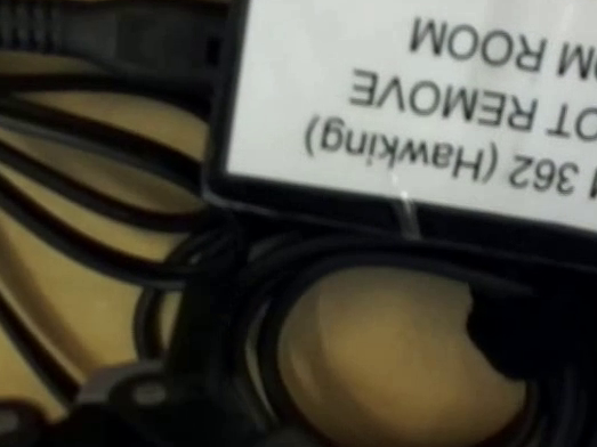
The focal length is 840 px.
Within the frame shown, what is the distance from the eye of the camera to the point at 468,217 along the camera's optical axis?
14.1 centimetres

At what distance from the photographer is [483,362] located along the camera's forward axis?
193 millimetres

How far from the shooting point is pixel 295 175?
13.8 cm

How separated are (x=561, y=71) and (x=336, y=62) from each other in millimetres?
36

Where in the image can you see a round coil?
(271, 350)

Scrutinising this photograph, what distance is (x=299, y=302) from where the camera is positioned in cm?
18.8

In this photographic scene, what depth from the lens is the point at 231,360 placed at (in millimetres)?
176

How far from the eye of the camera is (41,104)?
0.178 metres

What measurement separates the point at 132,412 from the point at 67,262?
8.7 cm

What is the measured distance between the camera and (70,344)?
0.196 m

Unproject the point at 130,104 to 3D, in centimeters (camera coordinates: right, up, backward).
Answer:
(-3.6, 2.5, -17.8)

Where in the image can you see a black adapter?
[523, 75]

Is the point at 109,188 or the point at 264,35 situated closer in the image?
the point at 264,35

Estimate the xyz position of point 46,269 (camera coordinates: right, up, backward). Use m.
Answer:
(-0.058, -0.011, -0.191)

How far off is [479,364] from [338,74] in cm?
8.9

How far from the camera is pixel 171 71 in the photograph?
0.507 feet

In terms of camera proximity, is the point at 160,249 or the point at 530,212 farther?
the point at 160,249

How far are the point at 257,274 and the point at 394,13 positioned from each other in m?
0.063

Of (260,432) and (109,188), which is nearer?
(260,432)
